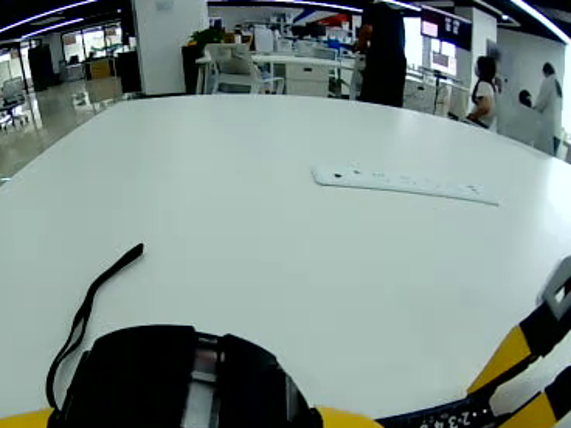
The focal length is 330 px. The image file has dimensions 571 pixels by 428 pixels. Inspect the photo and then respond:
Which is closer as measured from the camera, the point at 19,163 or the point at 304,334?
the point at 304,334

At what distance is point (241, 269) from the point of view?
0.783 feet

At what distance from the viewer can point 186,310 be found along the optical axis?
0.646 feet

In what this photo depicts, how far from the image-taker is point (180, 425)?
2.76 inches

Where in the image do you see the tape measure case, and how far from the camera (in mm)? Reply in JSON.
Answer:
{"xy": [179, 407], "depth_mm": 74}

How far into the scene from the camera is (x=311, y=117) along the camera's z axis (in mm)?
678

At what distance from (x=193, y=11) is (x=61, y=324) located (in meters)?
5.504

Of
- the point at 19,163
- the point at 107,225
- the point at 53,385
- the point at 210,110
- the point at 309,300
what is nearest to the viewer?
the point at 53,385

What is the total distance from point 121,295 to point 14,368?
0.300 feet

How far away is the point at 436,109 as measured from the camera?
321.9 centimetres

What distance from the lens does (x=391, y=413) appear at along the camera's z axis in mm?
149

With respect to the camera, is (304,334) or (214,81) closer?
(304,334)

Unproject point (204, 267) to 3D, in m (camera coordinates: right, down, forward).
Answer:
(-0.060, 0.040, 0.235)

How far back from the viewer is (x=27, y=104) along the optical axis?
376.2cm

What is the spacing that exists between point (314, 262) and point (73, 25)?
650.6cm

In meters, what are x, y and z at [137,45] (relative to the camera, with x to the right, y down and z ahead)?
(-2.151, -2.823, 4.422)

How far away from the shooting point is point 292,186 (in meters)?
0.369

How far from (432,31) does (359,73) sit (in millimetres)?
1247
